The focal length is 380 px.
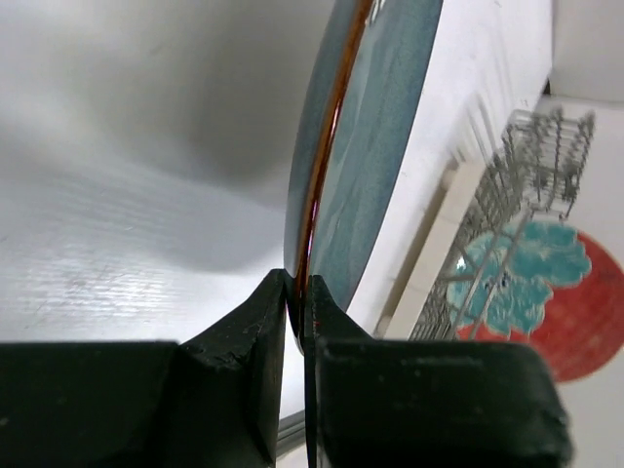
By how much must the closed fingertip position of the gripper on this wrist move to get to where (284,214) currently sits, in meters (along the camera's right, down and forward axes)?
(-0.015, -0.034, 0.141)

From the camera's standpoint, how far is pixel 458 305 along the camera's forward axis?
555 millimetres

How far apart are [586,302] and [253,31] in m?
0.51

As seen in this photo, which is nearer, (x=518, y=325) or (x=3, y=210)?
(x=3, y=210)

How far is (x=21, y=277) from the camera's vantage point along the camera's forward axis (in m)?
0.17

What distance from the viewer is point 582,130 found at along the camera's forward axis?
474 mm

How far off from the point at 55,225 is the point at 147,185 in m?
0.04

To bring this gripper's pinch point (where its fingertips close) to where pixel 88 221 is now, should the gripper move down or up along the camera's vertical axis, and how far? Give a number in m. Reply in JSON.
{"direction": "up", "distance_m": 0.024}

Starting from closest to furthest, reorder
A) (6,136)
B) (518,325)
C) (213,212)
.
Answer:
(6,136), (213,212), (518,325)

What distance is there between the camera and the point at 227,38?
200 millimetres

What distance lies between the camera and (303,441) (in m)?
0.07

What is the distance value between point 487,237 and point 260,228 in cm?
39.9

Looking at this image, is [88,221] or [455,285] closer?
[88,221]

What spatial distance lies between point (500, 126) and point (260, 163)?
22.55 inches

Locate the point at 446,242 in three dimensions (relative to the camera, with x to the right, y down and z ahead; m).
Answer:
(0.177, 0.006, 0.505)

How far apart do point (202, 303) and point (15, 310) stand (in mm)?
107

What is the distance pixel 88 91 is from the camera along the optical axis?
0.16 metres

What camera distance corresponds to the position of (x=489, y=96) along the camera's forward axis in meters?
0.56

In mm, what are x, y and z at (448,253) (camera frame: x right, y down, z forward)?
(181, 20, 506)

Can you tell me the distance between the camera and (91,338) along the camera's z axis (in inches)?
7.98

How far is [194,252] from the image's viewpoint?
23.6cm

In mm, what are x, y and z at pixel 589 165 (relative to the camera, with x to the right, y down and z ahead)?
(611, -159, 834)

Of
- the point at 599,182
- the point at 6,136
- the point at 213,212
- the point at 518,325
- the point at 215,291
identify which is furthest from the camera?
the point at 599,182

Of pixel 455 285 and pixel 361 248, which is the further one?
pixel 455 285

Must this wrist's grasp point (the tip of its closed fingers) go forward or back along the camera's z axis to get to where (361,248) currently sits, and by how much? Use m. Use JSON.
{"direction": "forward", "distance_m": 0.097}

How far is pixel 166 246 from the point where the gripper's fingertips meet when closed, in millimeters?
103

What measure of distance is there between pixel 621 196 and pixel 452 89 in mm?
599
